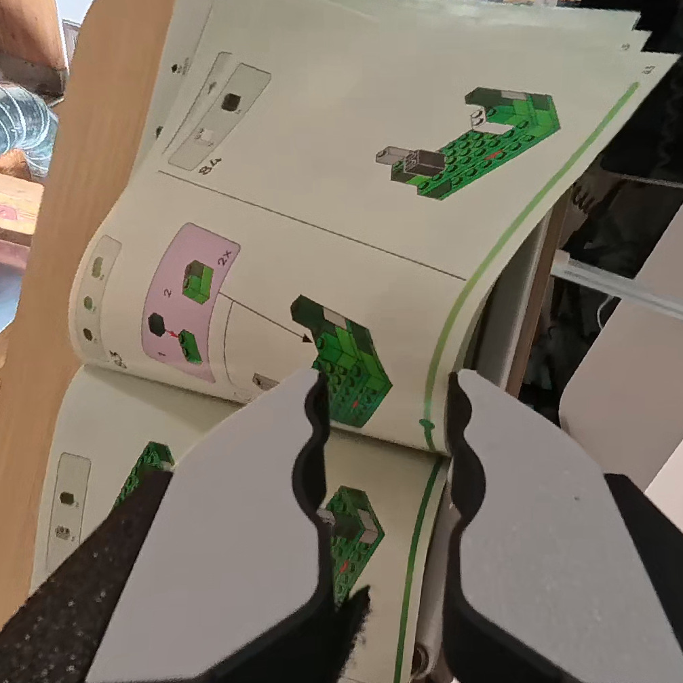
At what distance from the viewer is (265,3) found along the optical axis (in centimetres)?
25.9

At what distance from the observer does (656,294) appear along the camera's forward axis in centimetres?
24.6

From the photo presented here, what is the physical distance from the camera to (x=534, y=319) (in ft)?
0.697

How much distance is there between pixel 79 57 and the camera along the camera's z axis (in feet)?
0.948

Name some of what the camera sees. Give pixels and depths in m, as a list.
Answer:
- manual (370, 216): 0.192 m

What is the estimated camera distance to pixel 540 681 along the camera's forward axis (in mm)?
58

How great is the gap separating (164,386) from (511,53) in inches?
7.23

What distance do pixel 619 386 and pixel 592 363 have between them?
0.061 m

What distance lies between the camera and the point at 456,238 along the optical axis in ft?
0.568

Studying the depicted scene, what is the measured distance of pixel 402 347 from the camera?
17.2 cm

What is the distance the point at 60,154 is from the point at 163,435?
0.481 feet

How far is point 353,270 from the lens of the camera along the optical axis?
18.6 cm

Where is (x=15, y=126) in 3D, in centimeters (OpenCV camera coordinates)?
(-143.2, -92.3, 275.5)

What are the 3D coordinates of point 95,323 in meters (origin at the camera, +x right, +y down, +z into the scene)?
(-0.100, -0.004, 0.241)
